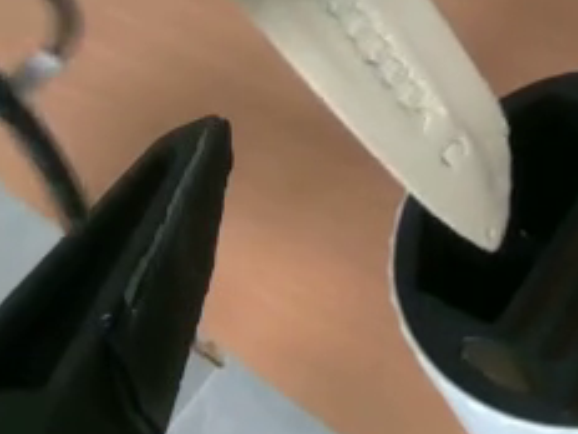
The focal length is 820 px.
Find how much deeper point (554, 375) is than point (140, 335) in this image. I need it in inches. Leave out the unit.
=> 5.9
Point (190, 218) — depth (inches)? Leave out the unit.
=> 4.7
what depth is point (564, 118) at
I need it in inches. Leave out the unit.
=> 11.9
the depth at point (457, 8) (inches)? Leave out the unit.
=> 26.9
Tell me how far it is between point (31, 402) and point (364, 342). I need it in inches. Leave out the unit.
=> 17.7
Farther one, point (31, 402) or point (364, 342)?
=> point (364, 342)
